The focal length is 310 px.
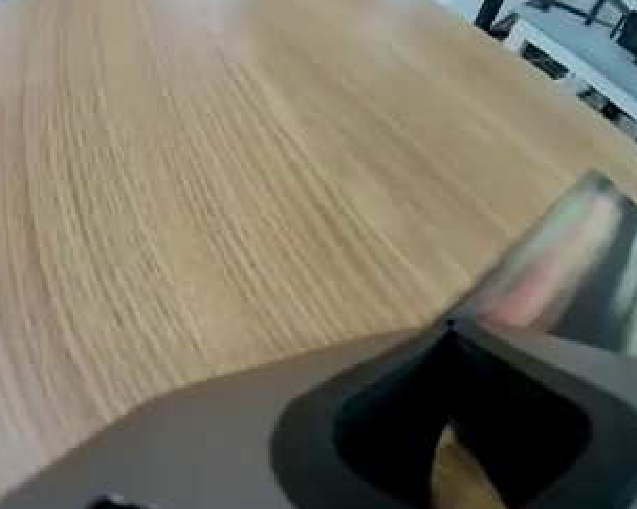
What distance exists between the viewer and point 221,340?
0.363ft

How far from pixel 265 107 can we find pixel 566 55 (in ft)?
2.74

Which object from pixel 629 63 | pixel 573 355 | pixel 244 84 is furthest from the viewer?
pixel 629 63

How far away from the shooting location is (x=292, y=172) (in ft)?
0.49

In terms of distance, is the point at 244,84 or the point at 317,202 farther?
the point at 244,84

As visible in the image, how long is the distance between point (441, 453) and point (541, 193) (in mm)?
158

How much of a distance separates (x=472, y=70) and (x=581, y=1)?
5.27 metres

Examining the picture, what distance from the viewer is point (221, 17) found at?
0.719 feet

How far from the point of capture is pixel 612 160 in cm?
20.4

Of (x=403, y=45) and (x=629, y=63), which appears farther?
(x=629, y=63)

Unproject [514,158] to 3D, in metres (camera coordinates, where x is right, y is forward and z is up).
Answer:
(0.131, 0.180, 0.062)

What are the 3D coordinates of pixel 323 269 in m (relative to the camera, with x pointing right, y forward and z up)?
(0.002, 0.127, -0.006)

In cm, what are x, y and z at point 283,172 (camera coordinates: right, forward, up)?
(-1.7, 14.9, 3.7)

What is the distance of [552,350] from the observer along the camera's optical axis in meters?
0.07

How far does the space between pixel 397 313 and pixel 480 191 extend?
0.09 m

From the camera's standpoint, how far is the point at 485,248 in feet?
0.45

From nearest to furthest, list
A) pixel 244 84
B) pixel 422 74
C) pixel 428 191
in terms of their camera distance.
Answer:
pixel 428 191 → pixel 244 84 → pixel 422 74

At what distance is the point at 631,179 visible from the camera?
7.50 inches

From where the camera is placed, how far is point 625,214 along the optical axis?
16.2 cm

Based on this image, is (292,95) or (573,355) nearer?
(573,355)

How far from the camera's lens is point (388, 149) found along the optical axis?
166 millimetres

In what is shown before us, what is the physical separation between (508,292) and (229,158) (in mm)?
141

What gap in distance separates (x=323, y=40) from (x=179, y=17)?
117 mm
